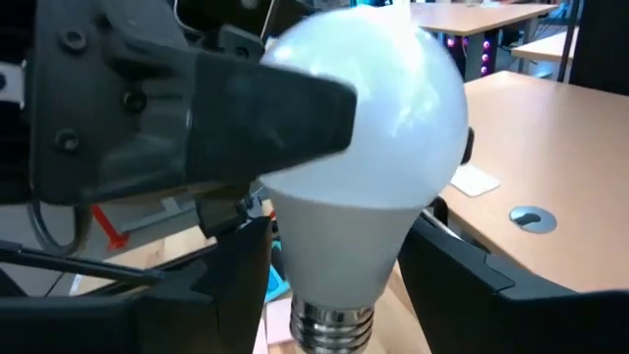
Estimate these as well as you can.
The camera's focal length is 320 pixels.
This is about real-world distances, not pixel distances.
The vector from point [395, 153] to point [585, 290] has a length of 60.9 centimeters.
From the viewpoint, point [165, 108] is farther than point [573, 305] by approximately 3.9 centimeters.
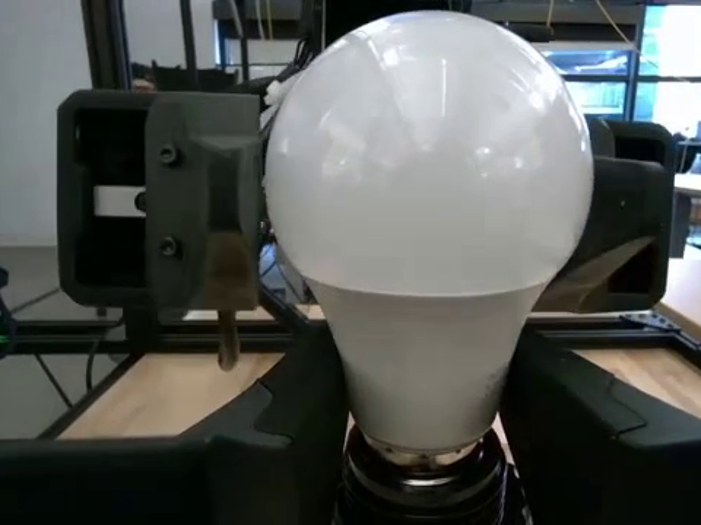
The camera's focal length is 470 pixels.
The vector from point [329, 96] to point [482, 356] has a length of 4.8 centimeters.
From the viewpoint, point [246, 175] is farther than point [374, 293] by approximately 5.1 centimeters.
